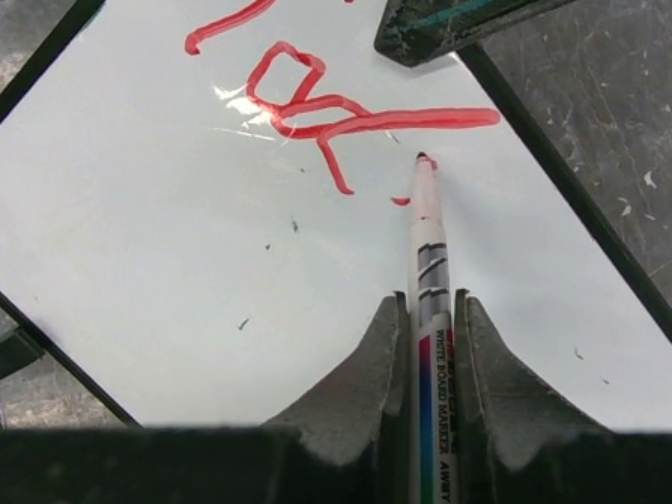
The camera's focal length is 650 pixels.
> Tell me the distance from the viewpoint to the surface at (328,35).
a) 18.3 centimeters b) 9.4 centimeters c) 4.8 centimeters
a) 18.3 centimeters
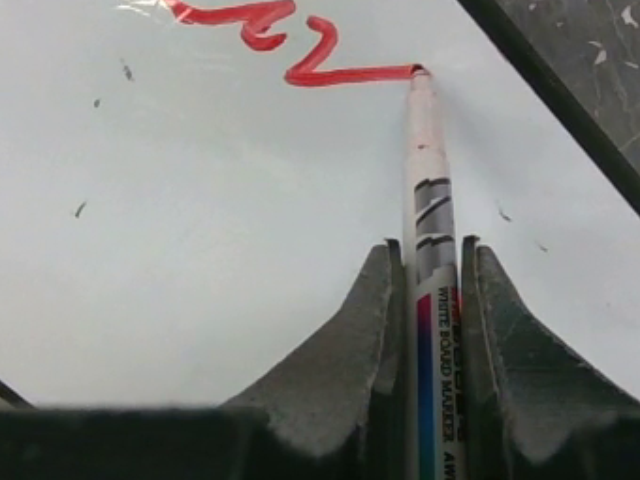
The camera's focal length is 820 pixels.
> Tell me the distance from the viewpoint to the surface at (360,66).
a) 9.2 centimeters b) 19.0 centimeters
b) 19.0 centimeters
